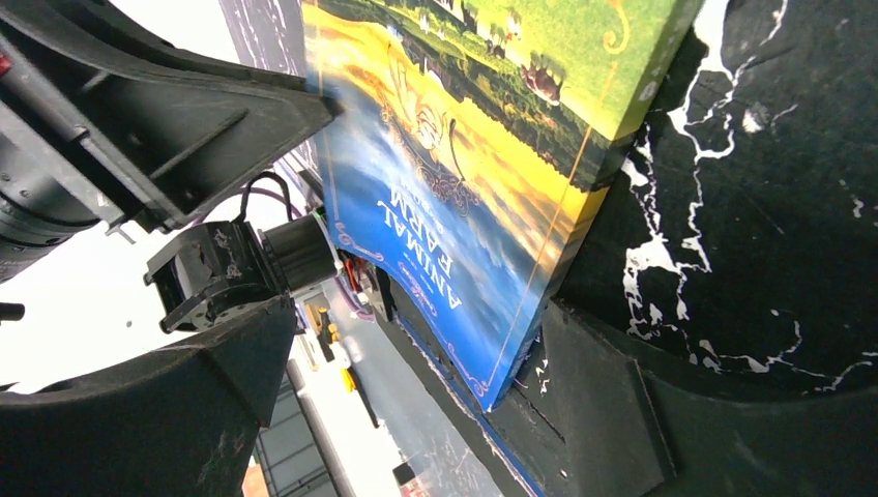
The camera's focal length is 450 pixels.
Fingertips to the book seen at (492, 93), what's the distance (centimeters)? ~7.0 cm
